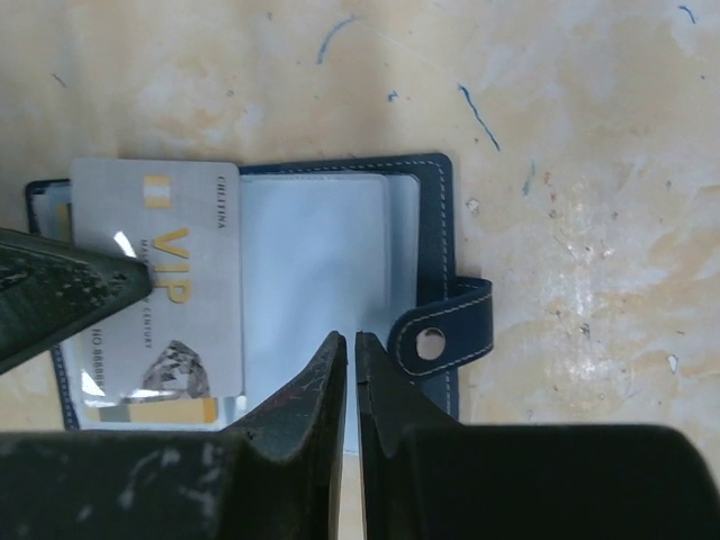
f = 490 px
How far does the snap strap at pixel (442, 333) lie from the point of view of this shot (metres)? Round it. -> Roughly 0.15 m.
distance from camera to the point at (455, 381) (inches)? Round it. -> About 7 in.
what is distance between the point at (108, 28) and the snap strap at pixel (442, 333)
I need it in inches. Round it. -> 6 in or so.
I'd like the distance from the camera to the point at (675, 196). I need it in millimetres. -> The depth is 151 mm.
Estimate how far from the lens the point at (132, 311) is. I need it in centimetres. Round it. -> The point at (132, 311) sits about 17 cm away.
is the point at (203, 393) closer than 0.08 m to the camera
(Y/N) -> N
